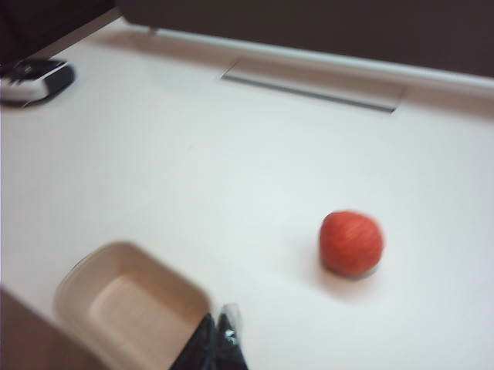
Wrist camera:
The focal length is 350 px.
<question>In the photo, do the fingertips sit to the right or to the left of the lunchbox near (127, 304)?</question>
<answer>Right</answer>
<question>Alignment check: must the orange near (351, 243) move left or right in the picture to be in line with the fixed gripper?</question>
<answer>Left</answer>
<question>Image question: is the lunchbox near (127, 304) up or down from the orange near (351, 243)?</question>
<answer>Down</answer>
